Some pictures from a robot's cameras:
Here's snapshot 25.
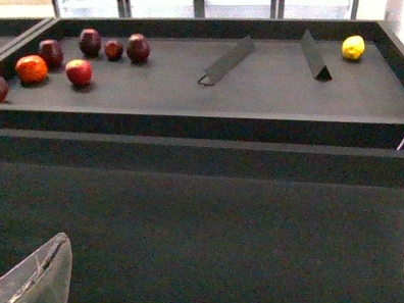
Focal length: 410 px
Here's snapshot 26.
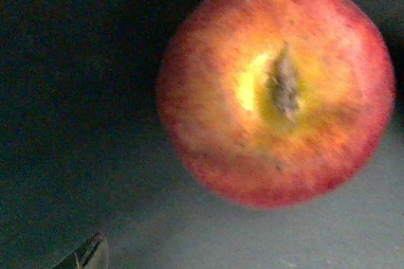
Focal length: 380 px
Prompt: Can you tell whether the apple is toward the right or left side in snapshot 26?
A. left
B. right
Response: B

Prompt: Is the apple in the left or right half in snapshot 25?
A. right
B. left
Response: B

